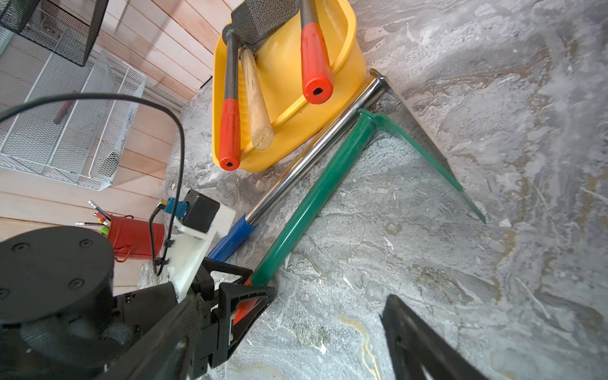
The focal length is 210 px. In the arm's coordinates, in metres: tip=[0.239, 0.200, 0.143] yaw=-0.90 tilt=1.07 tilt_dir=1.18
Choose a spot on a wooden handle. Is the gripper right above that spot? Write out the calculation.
Wooden handle: pixel (260, 128)
Spot straight below the gripper: (395, 298)
Offset right in the picture ≈ -0.074 m
Offset up in the picture ≈ 0.149 m
Picture right, in the arm's axes = (cos(yaw), sin(yaw)) = (cos(-0.90), sin(-0.90)) = (0.622, -0.783)
Picture up, in the arm's axes = (-sin(yaw), cos(yaw)) = (0.783, 0.622)
Move = offset right · picture right + offset up · picture up = -0.074 · (0.622, -0.783) + 0.149 · (0.783, 0.622) = (0.071, 0.151) m
New position = tip + move = (0.239, 0.200) + (0.071, 0.151) = (0.310, 0.351) m
Distance to move = √(0.071² + 0.151²) = 0.167 m
Lined up (within 0.02 m)? 0.167 ≥ 0.02, so no
